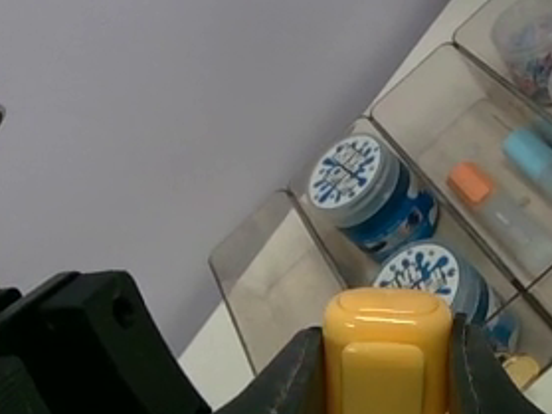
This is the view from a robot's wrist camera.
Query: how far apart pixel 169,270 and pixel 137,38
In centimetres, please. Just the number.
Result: 18.1
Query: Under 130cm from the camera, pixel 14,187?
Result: yes
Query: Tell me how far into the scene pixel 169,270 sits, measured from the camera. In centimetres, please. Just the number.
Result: 64.7
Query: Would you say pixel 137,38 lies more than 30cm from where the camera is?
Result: yes
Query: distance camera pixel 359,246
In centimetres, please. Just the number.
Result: 53.0
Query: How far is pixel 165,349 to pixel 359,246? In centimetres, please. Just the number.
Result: 34.4
